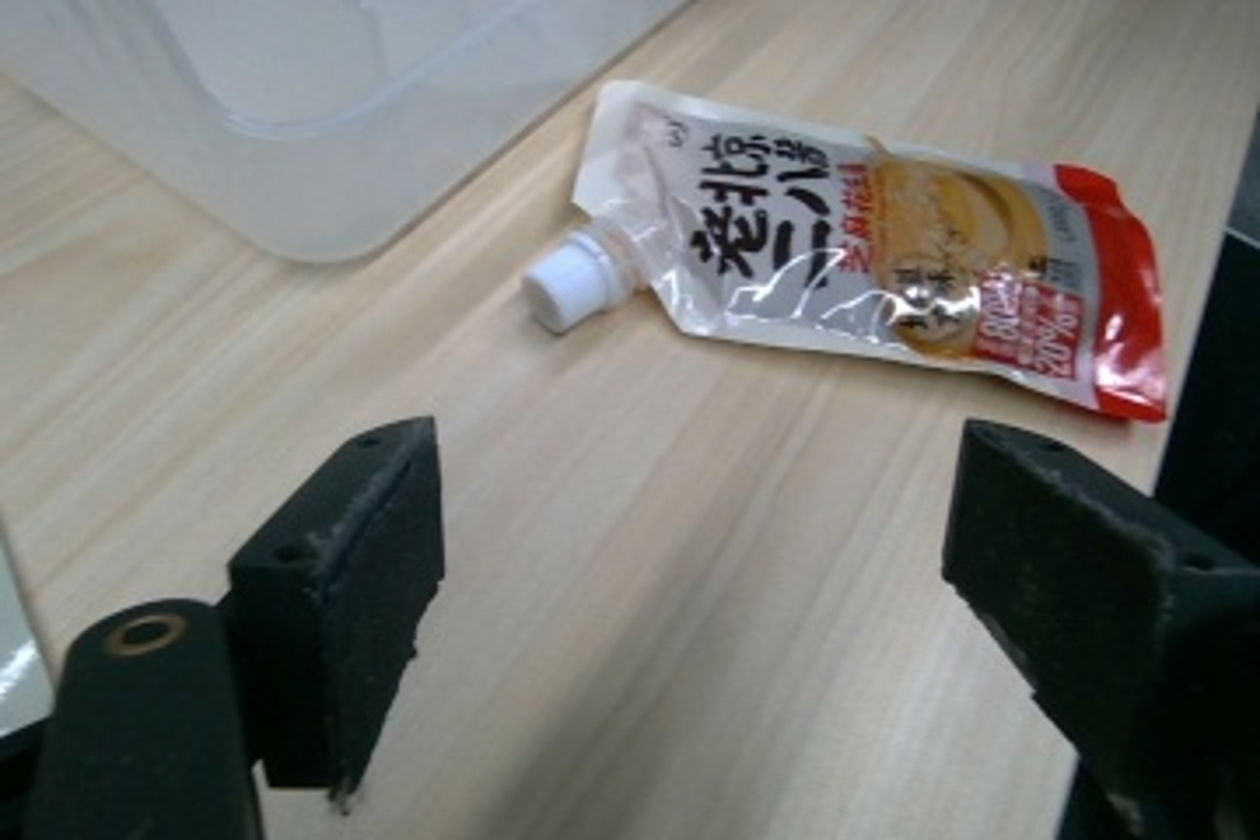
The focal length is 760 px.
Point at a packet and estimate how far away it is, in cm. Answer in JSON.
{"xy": [813, 239], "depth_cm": 19.3}
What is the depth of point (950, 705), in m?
0.155
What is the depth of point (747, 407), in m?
0.186
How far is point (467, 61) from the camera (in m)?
0.171
